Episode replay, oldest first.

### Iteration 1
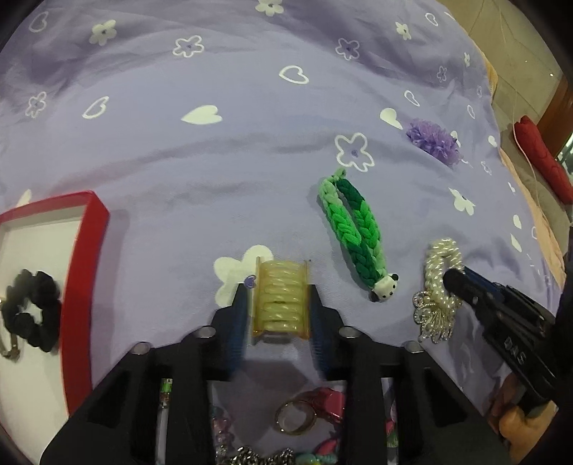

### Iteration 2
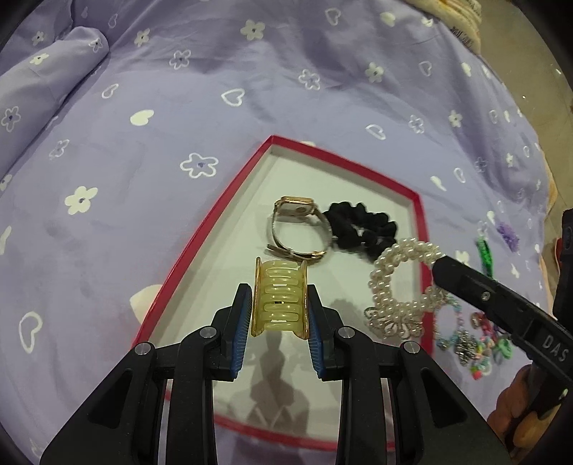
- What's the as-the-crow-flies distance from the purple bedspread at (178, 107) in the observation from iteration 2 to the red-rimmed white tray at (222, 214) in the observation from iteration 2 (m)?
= 0.206
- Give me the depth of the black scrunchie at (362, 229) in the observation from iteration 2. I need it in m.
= 0.211

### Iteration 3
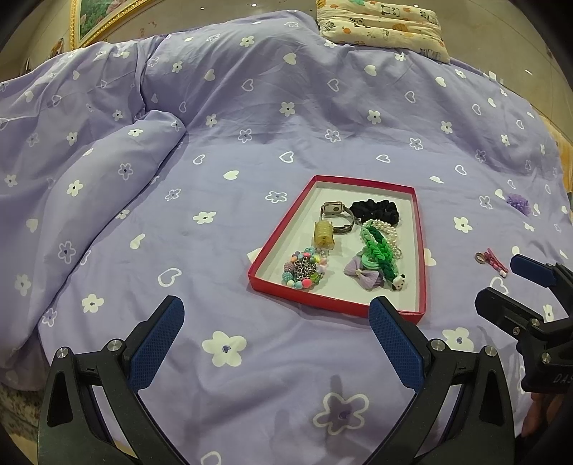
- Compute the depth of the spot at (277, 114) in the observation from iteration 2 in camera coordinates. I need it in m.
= 0.290
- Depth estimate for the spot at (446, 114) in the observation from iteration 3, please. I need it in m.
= 0.435
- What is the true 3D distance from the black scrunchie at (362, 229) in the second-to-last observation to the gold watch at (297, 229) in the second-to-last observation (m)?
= 0.067
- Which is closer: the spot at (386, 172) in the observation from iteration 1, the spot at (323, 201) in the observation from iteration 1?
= spot at (323, 201) in the observation from iteration 1
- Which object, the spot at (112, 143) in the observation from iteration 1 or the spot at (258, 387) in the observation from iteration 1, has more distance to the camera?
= spot at (112, 143) in the observation from iteration 1
